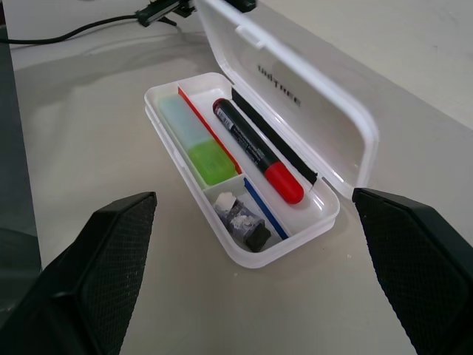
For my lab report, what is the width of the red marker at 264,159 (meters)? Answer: Just about 0.017m.
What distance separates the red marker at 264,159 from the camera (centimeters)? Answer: Around 23.9cm.
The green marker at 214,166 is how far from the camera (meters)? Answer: Around 0.230m.
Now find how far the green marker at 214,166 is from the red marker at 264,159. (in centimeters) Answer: I'd say 4.2cm.
